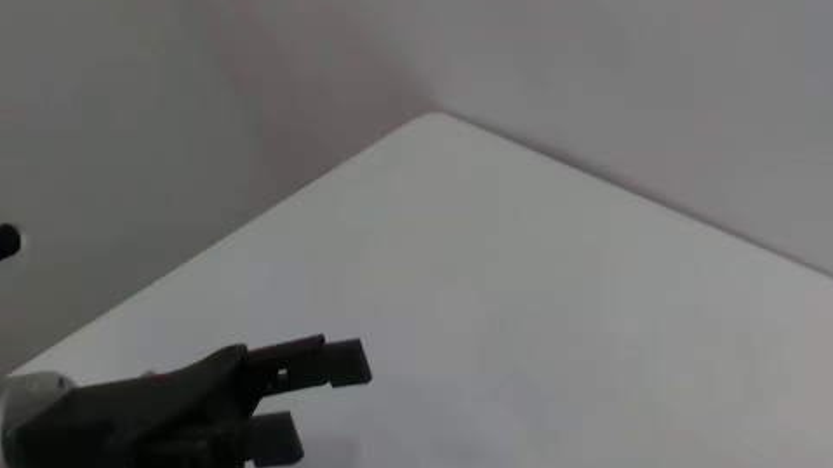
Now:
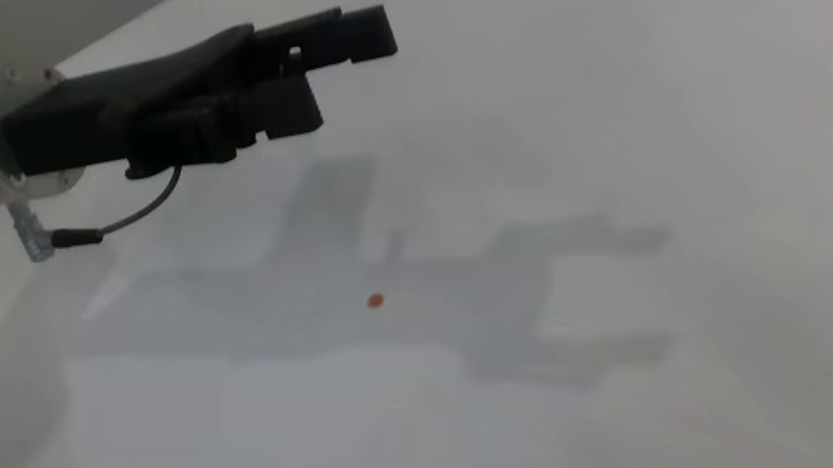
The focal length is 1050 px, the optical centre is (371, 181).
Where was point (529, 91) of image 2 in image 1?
[486, 372]
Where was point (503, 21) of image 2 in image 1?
[460, 309]
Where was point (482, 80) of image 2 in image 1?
[444, 363]
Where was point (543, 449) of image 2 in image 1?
out of view
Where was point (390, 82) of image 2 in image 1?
hidden
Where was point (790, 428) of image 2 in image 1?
out of view
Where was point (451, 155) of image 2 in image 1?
[418, 434]
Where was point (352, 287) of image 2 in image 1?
out of view
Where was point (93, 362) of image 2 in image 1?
out of view
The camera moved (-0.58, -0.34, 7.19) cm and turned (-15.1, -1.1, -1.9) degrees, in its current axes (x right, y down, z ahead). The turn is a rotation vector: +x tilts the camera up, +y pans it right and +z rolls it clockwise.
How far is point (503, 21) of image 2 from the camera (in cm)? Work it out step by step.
Same point in image 1: (460, 309)
Lens distortion: small
Corrected for the turn = (460, 309) rotated by (15.1, 1.1, 1.9) degrees = (481, 34)
Shift in x = 481 - 503 = -22 px
Pixels from centre = 481 - 371 = 110 px
Depth = (focal length * move right - pixels from centre * move ahead) / shift = (1050 * (-0.58) - 110 * 7.19) / (-22) = (-609 - 790.9) / (-22) = -1399.9 / (-22) = 63.6 cm
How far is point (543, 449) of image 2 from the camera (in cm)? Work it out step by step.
Same point in image 1: out of view, so can't triangulate
Depth: about 42.1 cm
